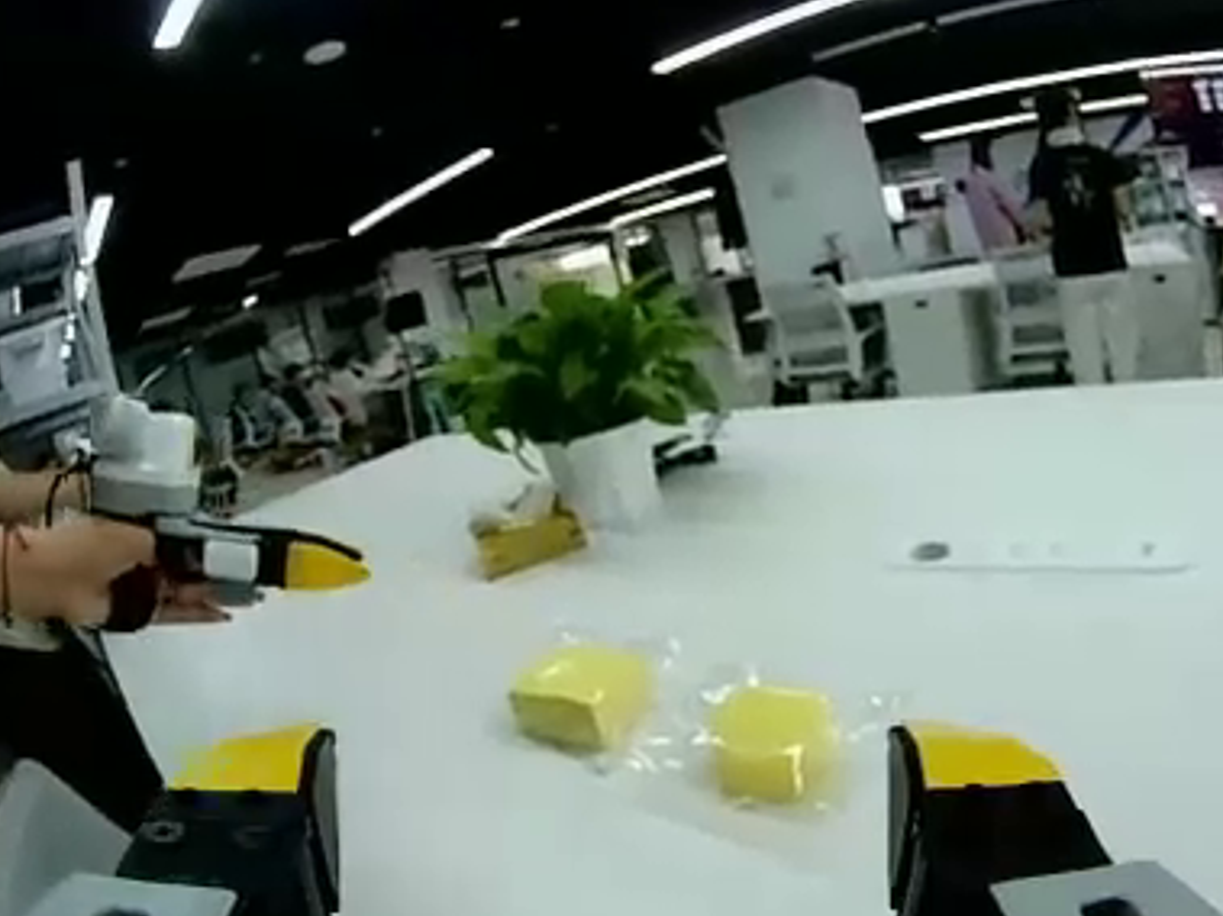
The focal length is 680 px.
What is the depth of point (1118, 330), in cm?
224.5
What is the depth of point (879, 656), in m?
0.459
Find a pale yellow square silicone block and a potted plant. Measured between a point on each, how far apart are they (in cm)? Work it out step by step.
Pale yellow square silicone block: at (776, 736), depth: about 35.7 cm
Potted plant: at (566, 382), depth: about 77.3 cm
Difference across the image: about 27.5 cm
Depth difference = 77.3 - 35.7 = 41.6 cm
Distance = sqrt(difference across the image^2 + depth difference^2) = sqrt(27.5^2 + 41.6^2) = 49.9 cm
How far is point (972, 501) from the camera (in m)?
0.660
